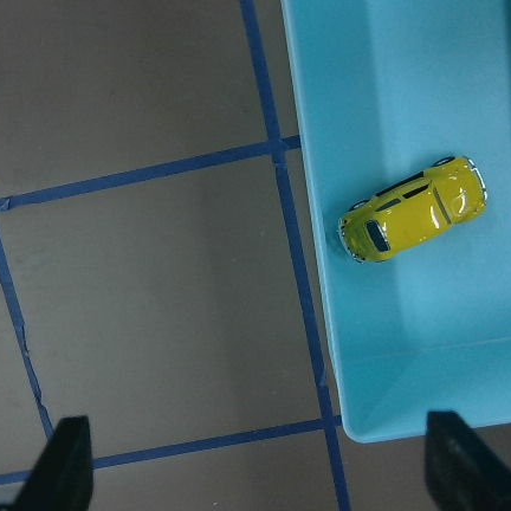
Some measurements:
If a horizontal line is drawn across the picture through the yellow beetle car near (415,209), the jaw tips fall below it.
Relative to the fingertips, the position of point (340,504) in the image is lower.
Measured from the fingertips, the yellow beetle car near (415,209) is 283 millimeters away.
